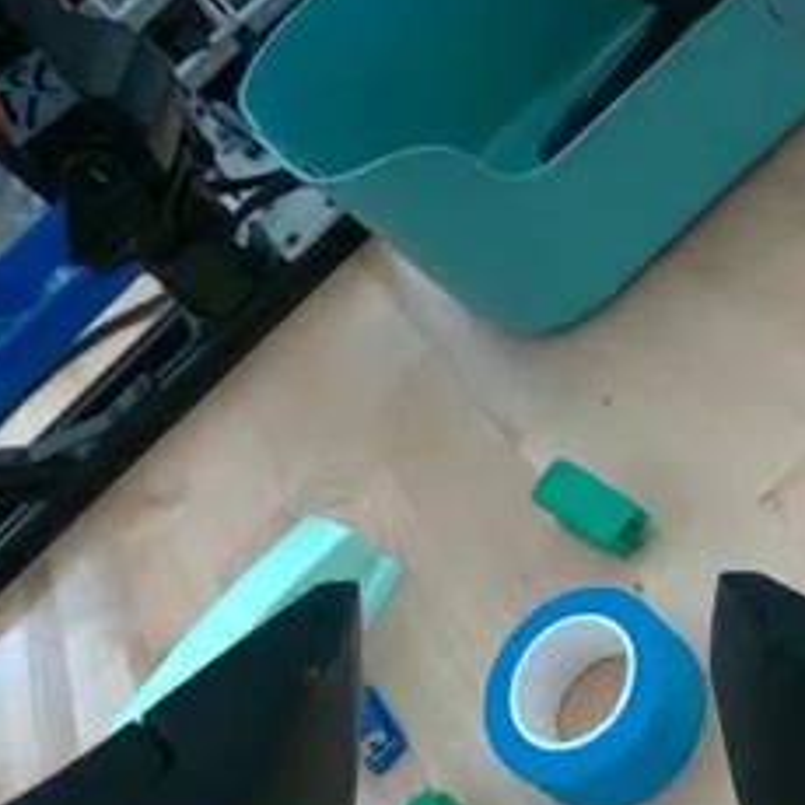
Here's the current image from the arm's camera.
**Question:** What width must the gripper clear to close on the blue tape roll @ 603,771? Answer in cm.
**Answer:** 6.4 cm.

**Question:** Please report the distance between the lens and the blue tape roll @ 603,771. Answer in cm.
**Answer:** 31.3 cm.

